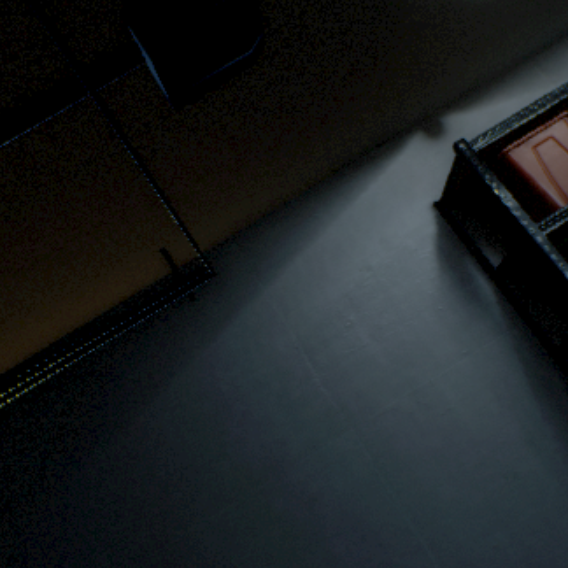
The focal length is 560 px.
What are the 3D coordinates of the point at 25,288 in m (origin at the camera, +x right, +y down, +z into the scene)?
(-1.16, 0.03, 2.51)

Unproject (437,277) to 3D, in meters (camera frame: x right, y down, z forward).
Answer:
(0.81, -0.02, 2.98)

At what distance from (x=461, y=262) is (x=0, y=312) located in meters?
2.30

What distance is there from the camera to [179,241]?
114 inches

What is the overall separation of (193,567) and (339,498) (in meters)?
0.78

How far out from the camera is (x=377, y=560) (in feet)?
8.42

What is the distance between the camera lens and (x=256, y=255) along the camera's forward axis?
3.13 meters

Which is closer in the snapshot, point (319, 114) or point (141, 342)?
point (319, 114)

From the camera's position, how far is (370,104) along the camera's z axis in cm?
282

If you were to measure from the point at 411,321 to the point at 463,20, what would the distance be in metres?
1.44

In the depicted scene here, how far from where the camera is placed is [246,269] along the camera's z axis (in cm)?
311

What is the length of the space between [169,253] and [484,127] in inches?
74.8

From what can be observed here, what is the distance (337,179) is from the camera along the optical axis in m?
3.22

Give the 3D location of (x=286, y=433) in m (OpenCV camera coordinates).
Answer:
(0.01, 0.77, 2.80)

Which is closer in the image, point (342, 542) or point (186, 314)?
point (342, 542)

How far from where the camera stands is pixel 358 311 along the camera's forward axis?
297 centimetres

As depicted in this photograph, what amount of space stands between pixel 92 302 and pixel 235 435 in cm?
103

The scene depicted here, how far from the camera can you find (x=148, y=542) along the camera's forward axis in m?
2.69

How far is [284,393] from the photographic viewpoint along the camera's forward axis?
286 cm

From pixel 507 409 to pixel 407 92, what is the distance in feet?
5.47
